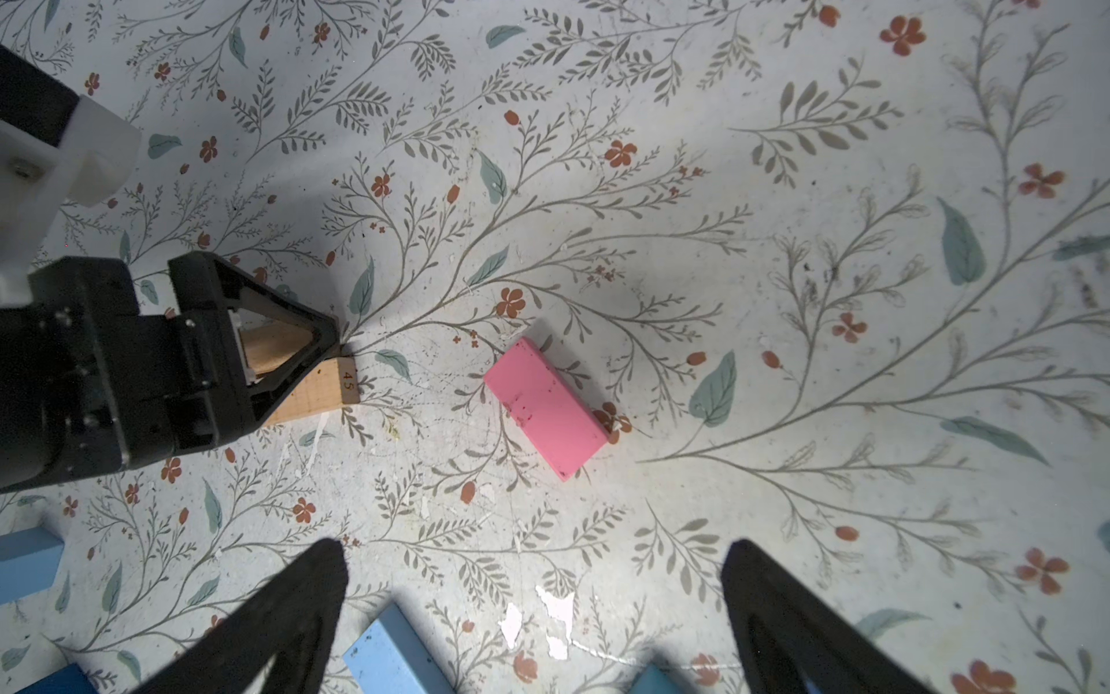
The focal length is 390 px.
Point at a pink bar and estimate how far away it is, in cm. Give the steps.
Location: (557, 423)
Edge pixels: (502, 357), (587, 459)
Size in the image = sqrt((587 - 502)^2 + (459 - 357)^2) = 133 px
Actual size: about 5.9 cm
Distance from the camera = focal length * actual size / size in the image = 390 * 5.9 / 133 = 17.3 cm
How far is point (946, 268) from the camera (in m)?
0.16
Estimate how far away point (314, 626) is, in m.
0.08
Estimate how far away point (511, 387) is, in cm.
18.6
